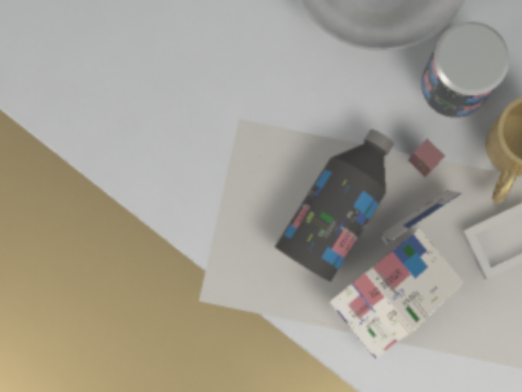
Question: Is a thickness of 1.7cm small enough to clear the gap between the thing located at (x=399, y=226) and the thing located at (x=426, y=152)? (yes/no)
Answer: yes

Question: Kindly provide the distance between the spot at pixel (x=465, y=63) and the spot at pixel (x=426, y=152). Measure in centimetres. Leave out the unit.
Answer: 10.1

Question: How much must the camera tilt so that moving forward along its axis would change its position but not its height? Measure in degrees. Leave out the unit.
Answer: 82

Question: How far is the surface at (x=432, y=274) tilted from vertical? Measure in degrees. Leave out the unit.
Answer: 52

